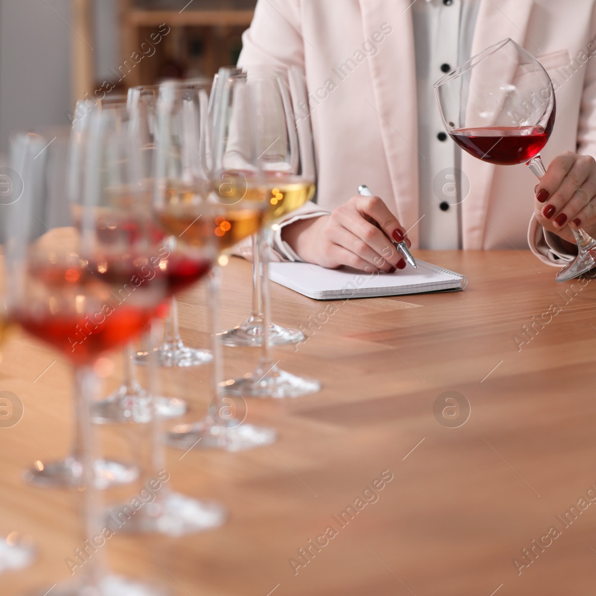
Work out how far the glass of red wine near 511,126 is from the camera's viewpoint.
1: 61 cm 2: 114 cm
-> 2
Work out how far point 222,137 is from the camera's viewpoint.
1: 47 cm 2: 85 cm
-> 2
Work out how far the pen near 397,245 is from the camera's viewpoint.
1: 555 cm 2: 256 cm 3: 1203 cm 4: 118 cm
-> 4
Work out how far the glass of rose wine near 176,274 is from the camera's viewpoint.
1: 25 cm 2: 42 cm 3: 72 cm 4: 14 cm
-> 3
Work out how far the notebook near 363,281 is from the camera's viewpoint.
1: 34 cm 2: 62 cm 3: 18 cm 4: 114 cm
-> 4
Work out how far the glass stem near 88,465 is from the camera's viewpoint.
1: 137 cm 2: 295 cm 3: 63 cm
-> 3
Measured from the camera, is the glass of white wine near 268,179 farther than point 95,263?
1: Yes 2: No
-> 1
